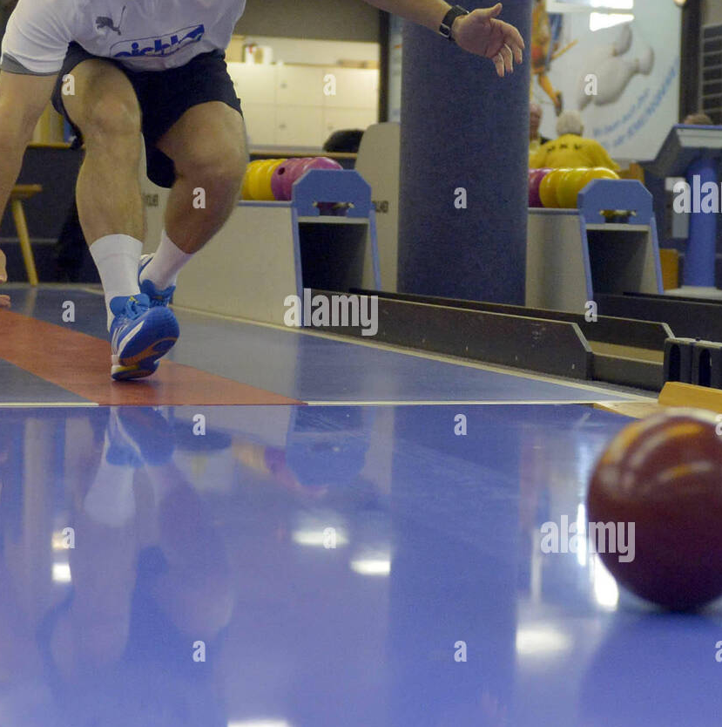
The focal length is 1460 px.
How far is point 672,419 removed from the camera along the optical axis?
170 centimetres

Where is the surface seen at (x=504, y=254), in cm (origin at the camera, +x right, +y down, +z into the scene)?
(54, -41, 550)

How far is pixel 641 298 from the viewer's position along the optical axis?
596 centimetres

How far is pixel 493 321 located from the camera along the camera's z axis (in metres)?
4.44

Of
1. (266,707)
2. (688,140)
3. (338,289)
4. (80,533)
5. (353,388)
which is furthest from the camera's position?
(688,140)

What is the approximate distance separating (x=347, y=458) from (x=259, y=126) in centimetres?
1711

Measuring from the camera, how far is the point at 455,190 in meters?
5.44

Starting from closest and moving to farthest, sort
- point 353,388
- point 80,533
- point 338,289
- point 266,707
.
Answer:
point 266,707
point 80,533
point 353,388
point 338,289

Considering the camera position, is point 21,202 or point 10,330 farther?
point 21,202

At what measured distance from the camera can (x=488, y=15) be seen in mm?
2968

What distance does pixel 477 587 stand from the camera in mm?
1712

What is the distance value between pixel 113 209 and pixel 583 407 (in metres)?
1.18

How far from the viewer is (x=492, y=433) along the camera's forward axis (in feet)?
9.53

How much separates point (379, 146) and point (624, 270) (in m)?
1.31

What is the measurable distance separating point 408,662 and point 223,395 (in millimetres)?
2044

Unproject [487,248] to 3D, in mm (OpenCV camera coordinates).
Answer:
(474, -430, 5469)

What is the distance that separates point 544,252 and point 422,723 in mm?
4847

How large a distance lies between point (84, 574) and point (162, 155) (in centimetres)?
226

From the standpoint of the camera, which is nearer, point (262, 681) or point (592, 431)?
point (262, 681)

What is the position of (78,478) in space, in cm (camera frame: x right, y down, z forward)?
(-45, 18, 230)

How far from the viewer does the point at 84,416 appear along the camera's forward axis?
2.96 m

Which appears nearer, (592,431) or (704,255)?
(592,431)

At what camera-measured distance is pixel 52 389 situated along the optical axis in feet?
11.1
